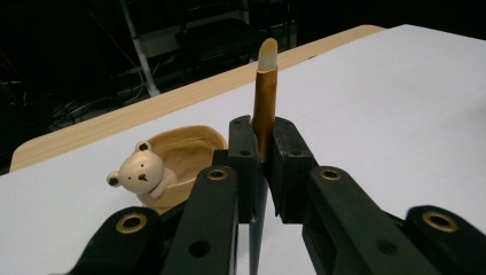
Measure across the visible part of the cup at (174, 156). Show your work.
Physical size: about 8.0 cm
Edge pixels: (137, 197), (204, 124)
Size in the image = sqrt((204 - 137)^2 + (197 - 124)^2) = 99 px
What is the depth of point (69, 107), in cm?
162.8
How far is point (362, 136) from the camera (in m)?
0.30
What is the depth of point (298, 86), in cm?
39.9
